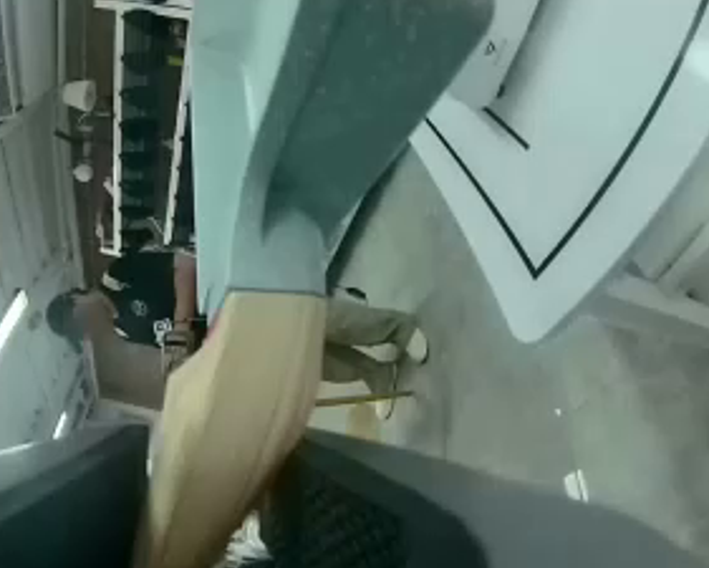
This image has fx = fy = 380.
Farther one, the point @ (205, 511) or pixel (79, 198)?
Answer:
Pixel (79, 198)
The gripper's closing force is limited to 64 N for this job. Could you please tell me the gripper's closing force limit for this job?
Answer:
The closing force is limited to 64 N.
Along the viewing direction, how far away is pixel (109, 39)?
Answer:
Around 1.83 m
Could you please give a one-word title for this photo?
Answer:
Workshop
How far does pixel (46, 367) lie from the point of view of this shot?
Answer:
Around 3.12 m
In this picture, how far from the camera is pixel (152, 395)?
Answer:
Around 3.77 m
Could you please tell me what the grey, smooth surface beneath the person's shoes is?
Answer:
The floor.
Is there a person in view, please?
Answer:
Yes, in the background.
